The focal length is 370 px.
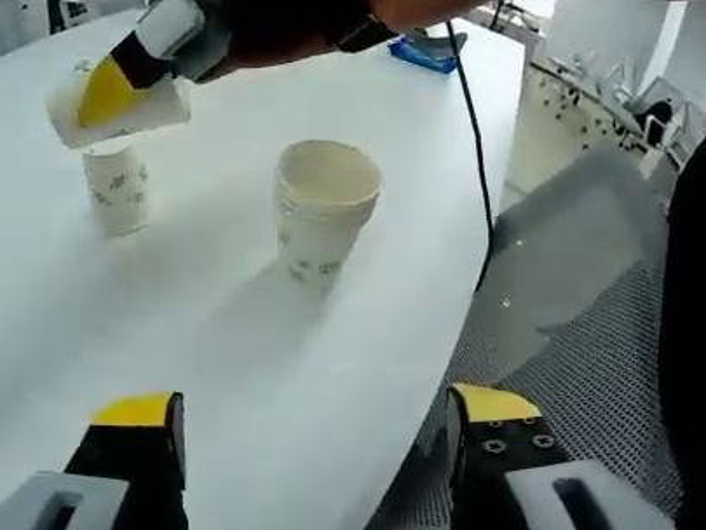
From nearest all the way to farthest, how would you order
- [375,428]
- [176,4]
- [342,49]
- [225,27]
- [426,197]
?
[176,4] → [225,27] → [342,49] → [375,428] → [426,197]

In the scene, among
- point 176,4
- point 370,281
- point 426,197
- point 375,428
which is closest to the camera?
point 176,4

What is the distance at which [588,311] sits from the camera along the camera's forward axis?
0.877ft

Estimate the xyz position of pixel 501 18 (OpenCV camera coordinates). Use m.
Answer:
(1.408, -2.126, 2.558)

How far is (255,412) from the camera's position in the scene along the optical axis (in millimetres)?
230

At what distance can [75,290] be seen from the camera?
0.244 metres

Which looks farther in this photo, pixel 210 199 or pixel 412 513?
pixel 210 199

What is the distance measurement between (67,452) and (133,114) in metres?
0.226

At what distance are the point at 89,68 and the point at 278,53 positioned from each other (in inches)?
4.45

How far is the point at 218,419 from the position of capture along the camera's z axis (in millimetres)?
220

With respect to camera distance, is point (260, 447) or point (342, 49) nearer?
point (342, 49)

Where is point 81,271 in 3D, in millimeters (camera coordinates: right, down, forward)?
(-233, 12, 256)

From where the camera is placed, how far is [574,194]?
1.144 ft

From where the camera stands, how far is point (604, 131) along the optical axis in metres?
3.378

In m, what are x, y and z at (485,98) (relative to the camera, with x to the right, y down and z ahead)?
(0.306, -0.359, 0.725)

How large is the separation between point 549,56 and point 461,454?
553.5cm

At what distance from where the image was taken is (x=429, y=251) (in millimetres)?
366

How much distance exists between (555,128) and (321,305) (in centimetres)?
359.0

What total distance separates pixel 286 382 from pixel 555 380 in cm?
20.1

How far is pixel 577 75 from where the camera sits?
134.67 inches

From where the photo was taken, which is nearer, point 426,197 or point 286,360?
point 286,360

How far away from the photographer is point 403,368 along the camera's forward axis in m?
0.278

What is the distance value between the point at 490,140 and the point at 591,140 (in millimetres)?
3498
